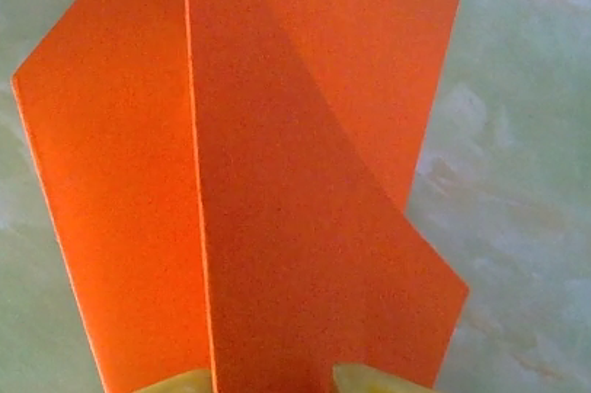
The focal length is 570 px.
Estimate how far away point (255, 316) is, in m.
0.095
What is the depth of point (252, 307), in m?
0.096
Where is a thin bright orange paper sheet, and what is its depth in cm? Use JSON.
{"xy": [226, 102], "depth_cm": 11.0}
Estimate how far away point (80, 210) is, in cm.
12.1
